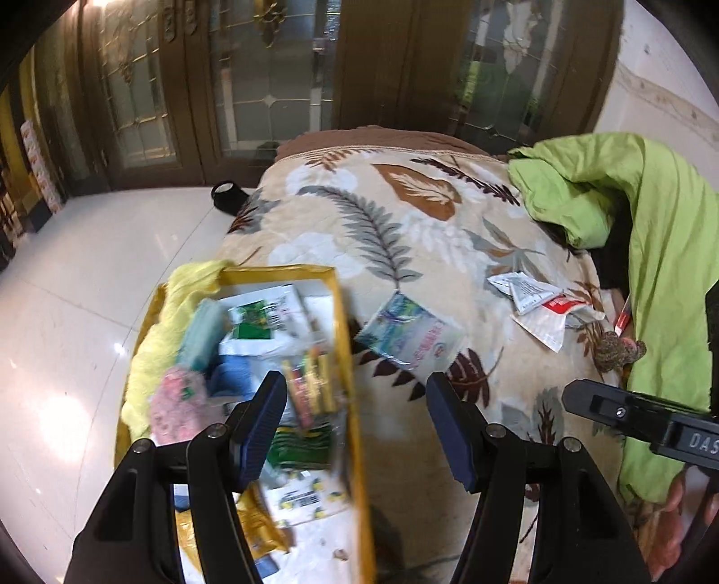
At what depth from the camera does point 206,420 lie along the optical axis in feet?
0.424

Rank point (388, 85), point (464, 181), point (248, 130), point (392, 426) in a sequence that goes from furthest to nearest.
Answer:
point (248, 130)
point (388, 85)
point (464, 181)
point (392, 426)

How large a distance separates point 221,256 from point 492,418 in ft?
1.133

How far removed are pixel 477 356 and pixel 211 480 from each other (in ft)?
0.828

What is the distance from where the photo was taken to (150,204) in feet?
3.432

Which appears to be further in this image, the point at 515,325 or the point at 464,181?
the point at 464,181

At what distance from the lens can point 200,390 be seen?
137mm

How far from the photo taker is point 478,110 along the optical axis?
0.739 m

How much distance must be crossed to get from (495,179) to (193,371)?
0.566m

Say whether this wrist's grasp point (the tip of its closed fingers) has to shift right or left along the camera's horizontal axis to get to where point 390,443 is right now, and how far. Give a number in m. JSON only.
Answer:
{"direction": "right", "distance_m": 0.027}

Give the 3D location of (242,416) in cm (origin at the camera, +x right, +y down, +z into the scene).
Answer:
(-4.0, 3.9, 8.4)

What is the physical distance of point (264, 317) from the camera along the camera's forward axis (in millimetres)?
219

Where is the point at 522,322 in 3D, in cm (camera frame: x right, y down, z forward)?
(18.9, 2.1, 27.5)

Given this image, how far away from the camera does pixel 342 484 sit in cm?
15.9

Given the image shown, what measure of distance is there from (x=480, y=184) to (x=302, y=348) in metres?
0.457

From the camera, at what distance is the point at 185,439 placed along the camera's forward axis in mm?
114

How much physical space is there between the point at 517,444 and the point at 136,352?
0.264 meters

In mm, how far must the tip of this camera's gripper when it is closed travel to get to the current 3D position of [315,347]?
69

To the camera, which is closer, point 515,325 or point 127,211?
point 515,325

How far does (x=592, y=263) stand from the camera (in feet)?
1.081

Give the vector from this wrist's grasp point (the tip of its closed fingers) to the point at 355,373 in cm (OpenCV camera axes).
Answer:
(-0.1, 2.5, 10.4)

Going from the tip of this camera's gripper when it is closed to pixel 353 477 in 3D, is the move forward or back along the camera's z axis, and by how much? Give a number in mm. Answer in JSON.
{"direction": "forward", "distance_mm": 23}

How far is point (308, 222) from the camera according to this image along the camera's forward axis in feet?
1.097

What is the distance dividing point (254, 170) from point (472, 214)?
1.047 meters

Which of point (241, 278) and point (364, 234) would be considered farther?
point (364, 234)

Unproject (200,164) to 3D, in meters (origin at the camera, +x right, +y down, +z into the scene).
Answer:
(-0.746, -0.667, 1.042)

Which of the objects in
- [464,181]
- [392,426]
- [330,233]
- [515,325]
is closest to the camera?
[392,426]
